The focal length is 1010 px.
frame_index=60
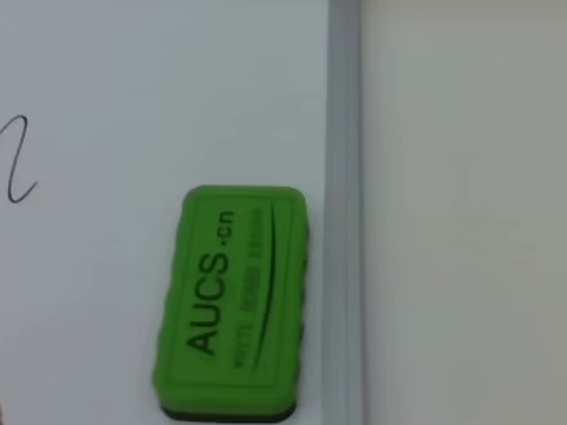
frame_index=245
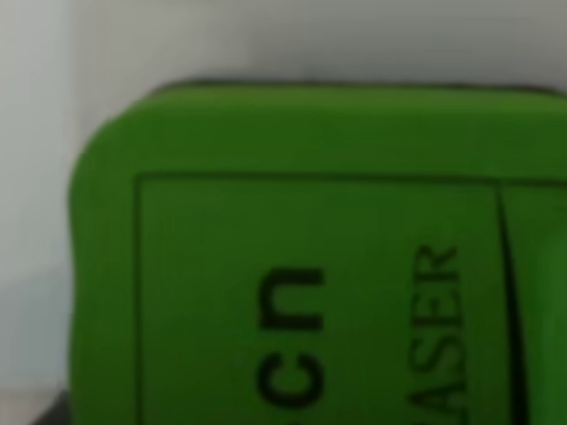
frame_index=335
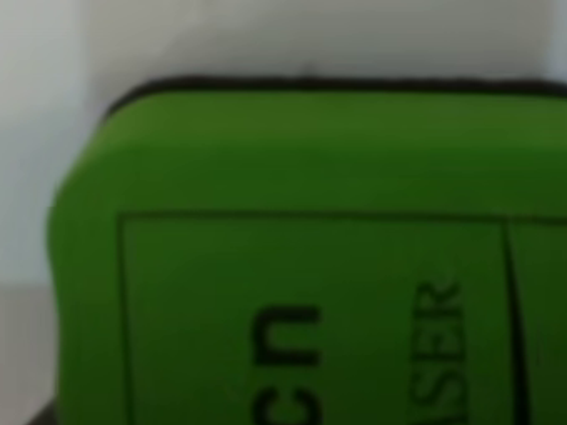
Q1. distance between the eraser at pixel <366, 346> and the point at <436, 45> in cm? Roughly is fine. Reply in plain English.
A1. Measured point to point, the eraser at pixel <366, 346> and the point at <436, 45> are 4 cm apart.

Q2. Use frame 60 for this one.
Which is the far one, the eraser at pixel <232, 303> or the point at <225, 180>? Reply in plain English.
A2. Between the eraser at pixel <232, 303> and the point at <225, 180>, the more distant from the lens is the point at <225, 180>.

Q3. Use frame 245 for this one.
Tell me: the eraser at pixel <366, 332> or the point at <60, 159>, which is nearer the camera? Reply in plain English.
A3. Measured from the camera, the closer of the eraser at pixel <366, 332> and the point at <60, 159> is the eraser at pixel <366, 332>.

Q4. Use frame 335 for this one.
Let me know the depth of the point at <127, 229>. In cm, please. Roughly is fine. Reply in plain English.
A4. The camera's distance to the point at <127, 229> comes out to 9 cm.

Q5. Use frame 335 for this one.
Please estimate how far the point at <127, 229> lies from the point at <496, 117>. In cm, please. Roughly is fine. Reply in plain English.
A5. The actual distance between the point at <127, 229> and the point at <496, 117> is close to 4 cm.

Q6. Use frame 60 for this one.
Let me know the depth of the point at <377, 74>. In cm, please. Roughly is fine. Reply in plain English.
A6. Looking through the camera, the point at <377, 74> is about 55 cm away.

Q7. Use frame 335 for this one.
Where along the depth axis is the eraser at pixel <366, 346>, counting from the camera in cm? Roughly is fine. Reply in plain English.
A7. Seen from the camera, the eraser at pixel <366, 346> lies at a depth of 9 cm.

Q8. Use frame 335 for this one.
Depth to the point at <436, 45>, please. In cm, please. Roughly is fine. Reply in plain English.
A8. The point at <436, 45> is at a depth of 11 cm.

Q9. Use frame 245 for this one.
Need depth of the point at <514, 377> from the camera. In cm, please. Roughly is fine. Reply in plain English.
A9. From where the picture was taken, the point at <514, 377> is about 10 cm away.

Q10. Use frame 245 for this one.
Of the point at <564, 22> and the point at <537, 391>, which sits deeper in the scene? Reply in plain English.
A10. Between the point at <564, 22> and the point at <537, 391>, the one lying at greater depth is the point at <564, 22>.

